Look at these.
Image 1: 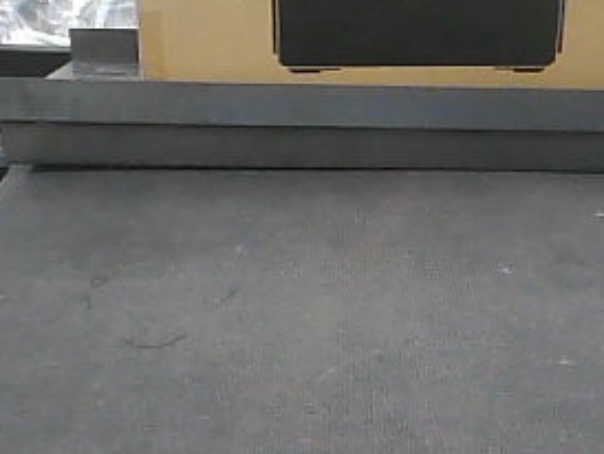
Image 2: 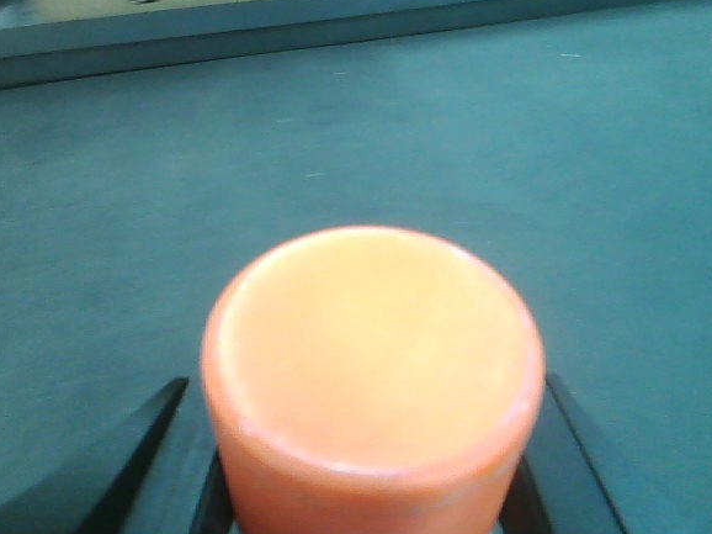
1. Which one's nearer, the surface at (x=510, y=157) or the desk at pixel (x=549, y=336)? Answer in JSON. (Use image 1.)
{"value": "desk at pixel (x=549, y=336)"}
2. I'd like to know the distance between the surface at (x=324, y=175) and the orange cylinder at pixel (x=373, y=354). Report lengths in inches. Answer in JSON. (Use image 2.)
{"value_in": 23.2}
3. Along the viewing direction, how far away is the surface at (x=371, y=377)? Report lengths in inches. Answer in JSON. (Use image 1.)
{"value_in": 26.2}
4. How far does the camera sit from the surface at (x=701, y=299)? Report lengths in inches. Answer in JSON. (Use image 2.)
{"value_in": 20.8}
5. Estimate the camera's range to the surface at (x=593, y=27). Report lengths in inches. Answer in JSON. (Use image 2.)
{"value_in": 34.0}
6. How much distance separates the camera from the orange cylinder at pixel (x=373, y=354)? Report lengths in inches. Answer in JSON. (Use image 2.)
{"value_in": 3.5}
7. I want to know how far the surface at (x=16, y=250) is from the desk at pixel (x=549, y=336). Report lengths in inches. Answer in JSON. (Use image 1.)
{"value_in": 15.5}
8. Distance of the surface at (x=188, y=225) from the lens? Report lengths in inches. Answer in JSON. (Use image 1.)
{"value_in": 33.3}
